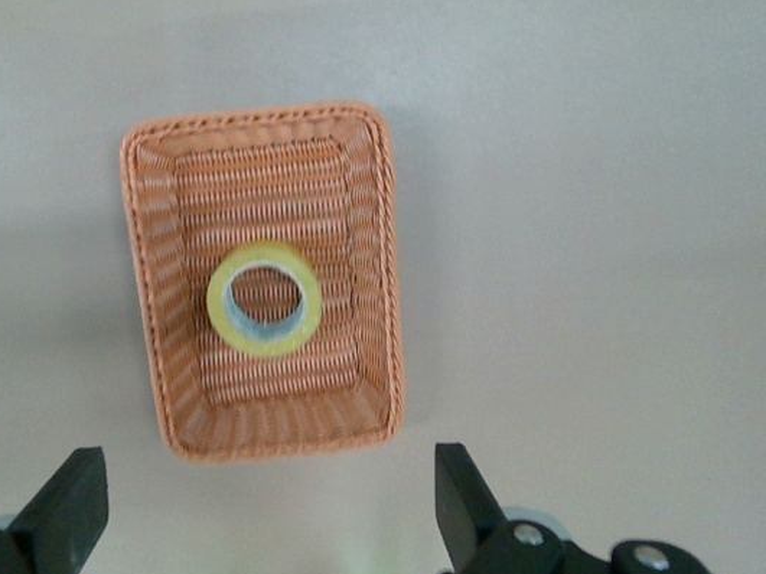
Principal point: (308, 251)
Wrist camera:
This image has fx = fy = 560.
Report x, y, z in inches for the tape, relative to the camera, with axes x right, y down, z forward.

-1.7, 3.5, 22.2

